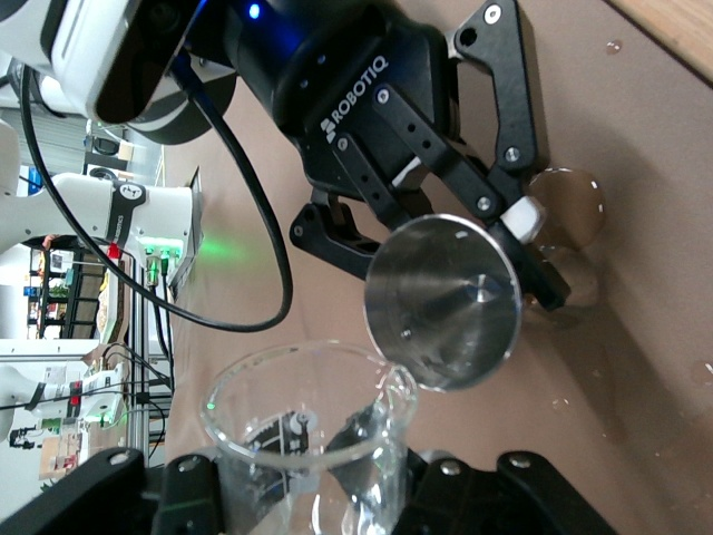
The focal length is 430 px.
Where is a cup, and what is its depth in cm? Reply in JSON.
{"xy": [308, 420], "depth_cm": 14.2}
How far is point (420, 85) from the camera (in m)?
0.17
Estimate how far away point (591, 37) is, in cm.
22.5
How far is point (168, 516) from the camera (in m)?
0.09
